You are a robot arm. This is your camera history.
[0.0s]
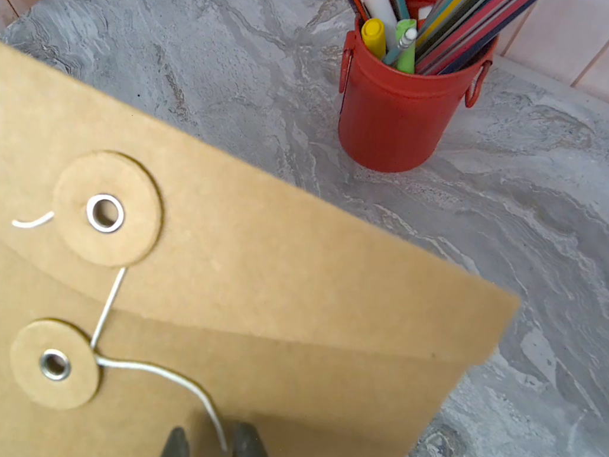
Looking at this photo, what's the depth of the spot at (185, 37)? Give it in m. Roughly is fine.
Approx. 0.47 m
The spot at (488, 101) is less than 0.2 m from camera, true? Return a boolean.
False
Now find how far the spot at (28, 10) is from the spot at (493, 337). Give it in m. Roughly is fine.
Approx. 0.66 m
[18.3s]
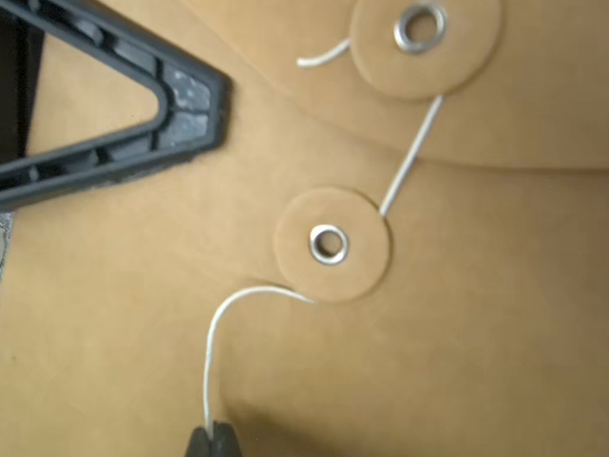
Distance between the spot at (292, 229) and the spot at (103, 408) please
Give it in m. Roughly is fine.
Approx. 0.07 m
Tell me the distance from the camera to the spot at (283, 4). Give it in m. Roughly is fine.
Approx. 0.08 m
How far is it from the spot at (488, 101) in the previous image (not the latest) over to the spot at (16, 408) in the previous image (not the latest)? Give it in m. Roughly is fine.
Approx. 0.45 m
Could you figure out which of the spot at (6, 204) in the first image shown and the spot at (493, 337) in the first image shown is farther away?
The spot at (493, 337) in the first image shown
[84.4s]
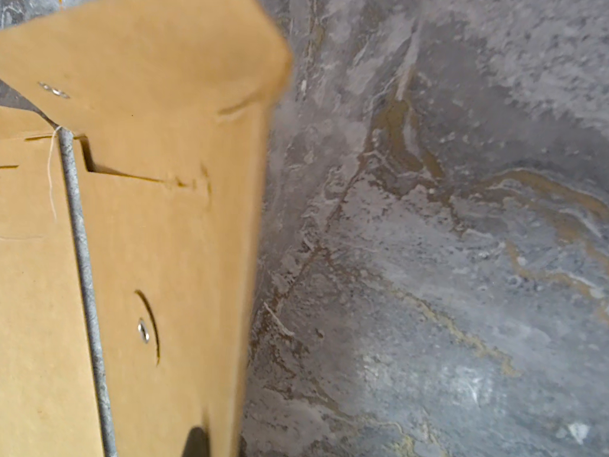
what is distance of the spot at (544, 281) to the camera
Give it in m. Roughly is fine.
Approx. 0.15 m
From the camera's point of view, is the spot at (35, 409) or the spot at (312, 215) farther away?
The spot at (35, 409)
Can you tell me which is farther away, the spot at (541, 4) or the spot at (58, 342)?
The spot at (58, 342)
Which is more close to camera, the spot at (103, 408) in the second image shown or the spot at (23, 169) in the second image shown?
The spot at (23, 169) in the second image shown
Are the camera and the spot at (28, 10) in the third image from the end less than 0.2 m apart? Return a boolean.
False
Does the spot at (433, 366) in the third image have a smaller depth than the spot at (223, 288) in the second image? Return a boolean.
False
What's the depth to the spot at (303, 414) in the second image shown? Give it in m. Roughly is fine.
Approx. 0.09 m
